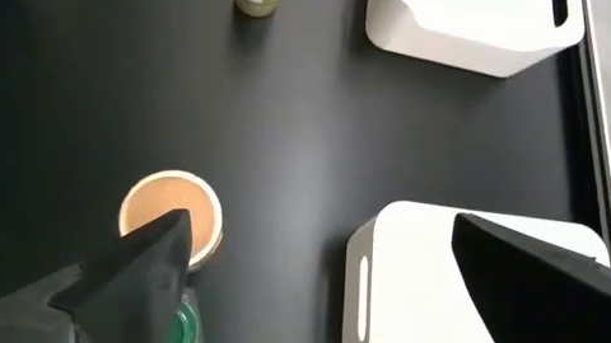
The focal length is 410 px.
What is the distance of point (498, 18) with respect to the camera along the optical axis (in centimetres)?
46.8

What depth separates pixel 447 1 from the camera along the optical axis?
0.468 meters

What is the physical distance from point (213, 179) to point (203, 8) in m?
0.178

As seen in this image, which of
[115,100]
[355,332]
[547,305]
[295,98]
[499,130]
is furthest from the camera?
[499,130]

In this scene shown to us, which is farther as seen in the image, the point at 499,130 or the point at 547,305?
the point at 499,130

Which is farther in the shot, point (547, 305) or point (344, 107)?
point (344, 107)

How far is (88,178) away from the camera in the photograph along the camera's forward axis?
1.107 feet

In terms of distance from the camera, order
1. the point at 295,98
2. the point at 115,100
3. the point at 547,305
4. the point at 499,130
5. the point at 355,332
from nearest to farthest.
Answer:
1. the point at 547,305
2. the point at 355,332
3. the point at 115,100
4. the point at 295,98
5. the point at 499,130

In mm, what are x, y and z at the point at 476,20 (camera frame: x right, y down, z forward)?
(161, -143, 392)

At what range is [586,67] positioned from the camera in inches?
18.72

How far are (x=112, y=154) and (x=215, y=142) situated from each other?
0.289 ft

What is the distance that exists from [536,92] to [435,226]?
24.6 cm

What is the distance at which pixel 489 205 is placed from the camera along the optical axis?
1.368ft

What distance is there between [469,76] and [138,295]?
1.481ft

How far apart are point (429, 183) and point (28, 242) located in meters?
0.352

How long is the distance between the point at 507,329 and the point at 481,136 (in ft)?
1.259

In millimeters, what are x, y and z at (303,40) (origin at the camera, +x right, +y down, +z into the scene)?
(-2, -135, 422)

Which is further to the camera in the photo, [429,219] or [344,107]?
[344,107]

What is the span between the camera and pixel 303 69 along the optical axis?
1.352 ft

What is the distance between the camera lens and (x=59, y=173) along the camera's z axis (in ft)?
1.094

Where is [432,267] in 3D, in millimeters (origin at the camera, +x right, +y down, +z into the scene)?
(108, 82, 364)

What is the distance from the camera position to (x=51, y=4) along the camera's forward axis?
370 mm

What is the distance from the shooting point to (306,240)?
14.37 inches
